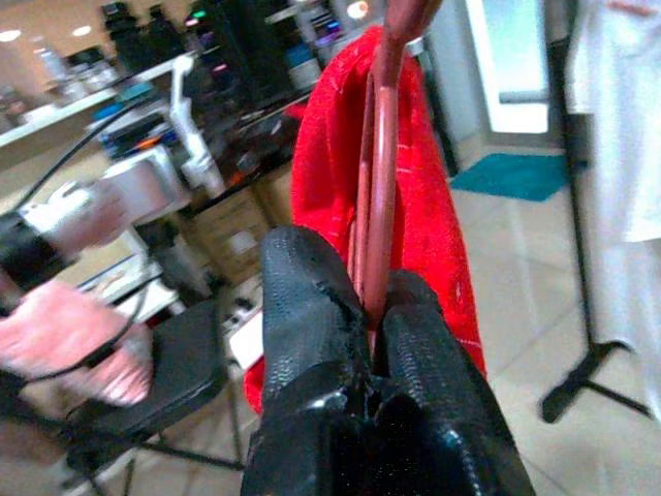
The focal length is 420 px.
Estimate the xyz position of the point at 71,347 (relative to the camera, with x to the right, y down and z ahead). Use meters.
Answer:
(-0.552, 0.226, 0.895)

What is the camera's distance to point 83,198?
1.072 feet

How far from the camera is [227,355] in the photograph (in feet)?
3.245

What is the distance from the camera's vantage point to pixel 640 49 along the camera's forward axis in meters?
0.510

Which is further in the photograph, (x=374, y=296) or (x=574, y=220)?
(x=574, y=220)

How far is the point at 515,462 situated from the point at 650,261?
70.5cm

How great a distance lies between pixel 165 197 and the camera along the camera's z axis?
13.71 inches

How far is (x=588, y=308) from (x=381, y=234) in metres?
0.950

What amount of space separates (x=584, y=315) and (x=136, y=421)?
972mm

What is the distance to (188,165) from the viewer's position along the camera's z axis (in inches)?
13.71

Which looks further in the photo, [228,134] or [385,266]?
[228,134]

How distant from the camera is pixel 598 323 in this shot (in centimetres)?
87.5

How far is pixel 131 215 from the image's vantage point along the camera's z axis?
0.343 metres

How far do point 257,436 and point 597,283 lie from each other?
0.956 metres

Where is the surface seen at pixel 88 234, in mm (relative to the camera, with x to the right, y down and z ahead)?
(-192, -7, 332)

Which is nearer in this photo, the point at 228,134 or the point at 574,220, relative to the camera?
the point at 228,134

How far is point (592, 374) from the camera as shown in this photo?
34.67 inches

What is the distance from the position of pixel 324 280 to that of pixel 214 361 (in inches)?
37.21

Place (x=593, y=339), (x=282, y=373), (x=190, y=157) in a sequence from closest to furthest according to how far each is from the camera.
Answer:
(x=282, y=373) → (x=190, y=157) → (x=593, y=339)

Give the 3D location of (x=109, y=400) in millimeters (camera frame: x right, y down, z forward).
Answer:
(-492, 356, 937)

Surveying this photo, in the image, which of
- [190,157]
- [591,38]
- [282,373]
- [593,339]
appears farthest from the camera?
[593,339]

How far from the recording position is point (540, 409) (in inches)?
34.34

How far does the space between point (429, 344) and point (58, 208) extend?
346 mm
